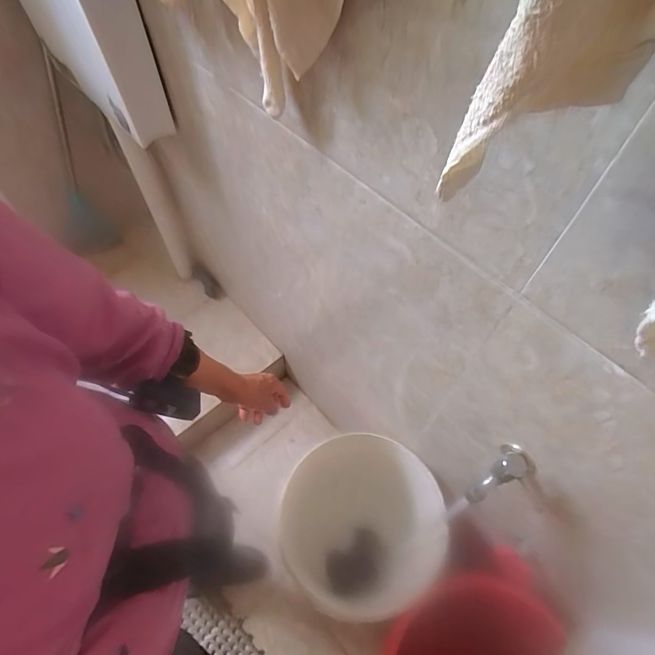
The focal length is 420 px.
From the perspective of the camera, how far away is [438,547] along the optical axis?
3.006 feet

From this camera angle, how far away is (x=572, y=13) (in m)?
0.15

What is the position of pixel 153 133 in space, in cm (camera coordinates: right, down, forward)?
(-31.4, -35.1, 75.3)

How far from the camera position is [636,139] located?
24.2cm

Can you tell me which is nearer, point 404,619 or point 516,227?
point 516,227

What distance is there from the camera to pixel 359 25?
342 millimetres

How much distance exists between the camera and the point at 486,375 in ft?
1.61

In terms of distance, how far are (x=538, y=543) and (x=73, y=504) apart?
67.2cm

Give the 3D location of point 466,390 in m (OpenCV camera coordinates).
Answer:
(0.181, 0.082, 0.544)

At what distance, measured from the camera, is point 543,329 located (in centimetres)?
38.4

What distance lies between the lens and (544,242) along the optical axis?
329mm

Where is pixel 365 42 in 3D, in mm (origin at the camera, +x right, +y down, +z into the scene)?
(32, -236, 346)

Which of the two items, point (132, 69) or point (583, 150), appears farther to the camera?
point (132, 69)

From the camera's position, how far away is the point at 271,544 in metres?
1.01

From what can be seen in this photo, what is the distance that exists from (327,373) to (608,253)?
731 millimetres

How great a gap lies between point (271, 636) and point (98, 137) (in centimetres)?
130.5

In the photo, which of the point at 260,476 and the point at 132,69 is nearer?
the point at 132,69

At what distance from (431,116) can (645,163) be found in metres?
0.15

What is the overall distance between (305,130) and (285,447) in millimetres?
898

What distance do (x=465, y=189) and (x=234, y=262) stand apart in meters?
0.74

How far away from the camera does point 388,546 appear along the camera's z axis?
3.138 ft

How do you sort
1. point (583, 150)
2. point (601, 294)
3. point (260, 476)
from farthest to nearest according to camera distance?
point (260, 476) > point (601, 294) > point (583, 150)

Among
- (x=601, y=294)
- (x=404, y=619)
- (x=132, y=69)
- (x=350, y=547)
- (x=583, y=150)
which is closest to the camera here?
(x=583, y=150)
